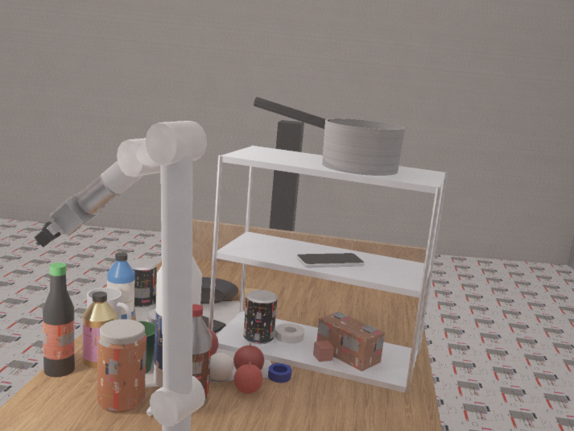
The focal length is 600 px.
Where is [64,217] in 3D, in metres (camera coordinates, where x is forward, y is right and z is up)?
(0.937, -0.341, -0.004)

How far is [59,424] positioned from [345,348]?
60.8 cm

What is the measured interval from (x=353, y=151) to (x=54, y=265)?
0.64 metres

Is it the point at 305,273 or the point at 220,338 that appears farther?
the point at 220,338

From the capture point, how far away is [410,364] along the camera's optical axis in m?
1.27

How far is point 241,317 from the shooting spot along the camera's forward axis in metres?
1.56

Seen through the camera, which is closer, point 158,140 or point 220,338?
point 158,140

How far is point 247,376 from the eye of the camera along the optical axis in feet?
3.98

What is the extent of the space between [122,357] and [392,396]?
560 millimetres

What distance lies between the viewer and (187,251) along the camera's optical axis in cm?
83.0

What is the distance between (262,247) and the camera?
1.42 m

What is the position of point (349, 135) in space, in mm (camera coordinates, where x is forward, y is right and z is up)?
(1218, 127, 161)

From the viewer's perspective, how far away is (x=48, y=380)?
122.5cm

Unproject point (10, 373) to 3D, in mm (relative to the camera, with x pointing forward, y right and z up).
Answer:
(2485, -1128, -643)

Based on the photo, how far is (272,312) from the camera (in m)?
1.41

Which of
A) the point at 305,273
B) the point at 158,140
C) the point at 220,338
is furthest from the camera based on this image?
the point at 220,338

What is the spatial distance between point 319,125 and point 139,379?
2.078ft

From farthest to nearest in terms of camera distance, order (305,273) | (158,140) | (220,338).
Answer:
1. (220,338)
2. (305,273)
3. (158,140)

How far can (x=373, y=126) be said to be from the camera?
1.36 m

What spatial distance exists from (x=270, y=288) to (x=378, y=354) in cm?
51.1

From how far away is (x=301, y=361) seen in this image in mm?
1358

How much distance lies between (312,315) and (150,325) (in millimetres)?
496
